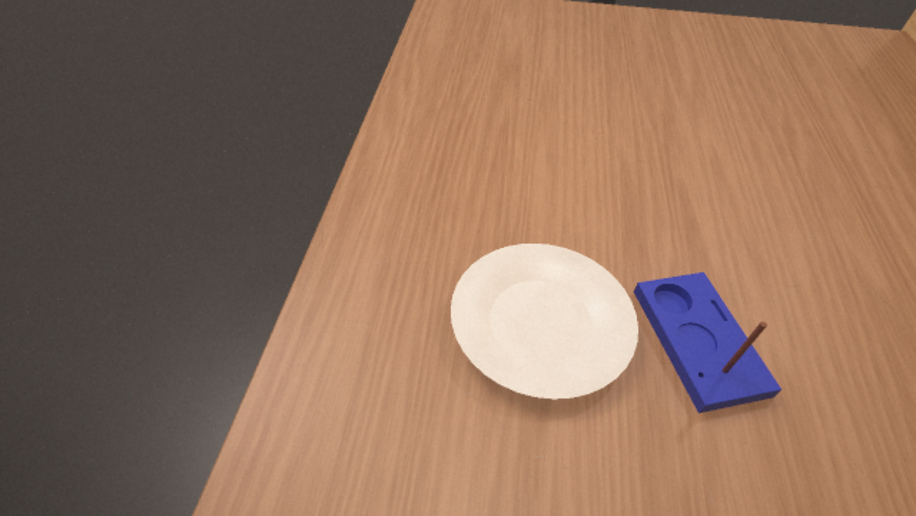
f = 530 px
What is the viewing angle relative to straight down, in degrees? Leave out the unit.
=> 41
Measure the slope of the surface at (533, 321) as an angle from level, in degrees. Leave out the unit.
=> 0
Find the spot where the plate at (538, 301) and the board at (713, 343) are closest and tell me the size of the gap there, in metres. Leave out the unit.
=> 0.017
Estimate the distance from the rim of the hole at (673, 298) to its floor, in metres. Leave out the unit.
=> 0.011
